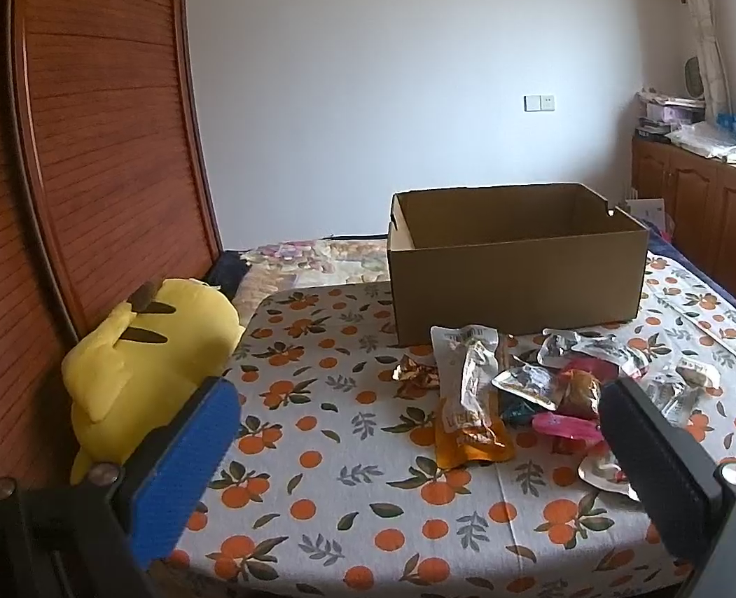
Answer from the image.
dist the surface at x=342, y=234 to the surface at x=627, y=130 ... 5.7 feet.
more remote of the surface at x=513, y=131 and the surface at x=342, y=234 ... The surface at x=342, y=234.
the surface at x=501, y=50 depth ... 6.1 feet.
nearer to lens (the surface at x=171, y=160 / the surface at x=627, y=130) ... The surface at x=171, y=160.
distance the surface at x=441, y=231 to the surface at x=501, y=50 ... 5.8 feet.
the surface at x=171, y=160 to the surface at x=513, y=131 straight line ... 5.7 feet.
depth gap the surface at x=680, y=42 vs the surface at x=441, y=231 ... 3.3 feet.
